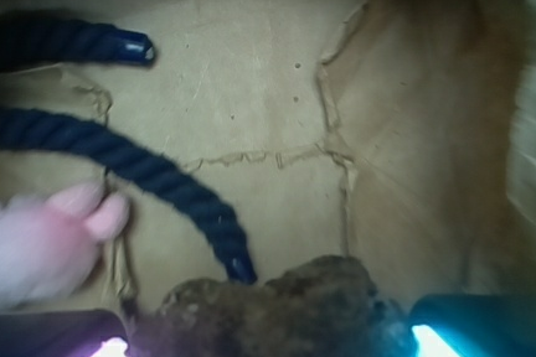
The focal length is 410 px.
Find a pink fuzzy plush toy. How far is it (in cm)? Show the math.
Position in the image: (27, 243)
Edge pixels: (24, 195), (40, 301)
Size in pixels = √((40 - 24)² + (301 - 195)²) = 107 px
Actual size ≈ 4.2 cm
Depth = focal length · actual size / size in pixels = 410 · 4.2 / 107 = 16.1 cm
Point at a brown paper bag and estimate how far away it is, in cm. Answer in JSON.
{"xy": [418, 138], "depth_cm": 18.4}
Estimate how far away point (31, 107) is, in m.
0.171
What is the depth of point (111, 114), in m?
0.180
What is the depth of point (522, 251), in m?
0.111
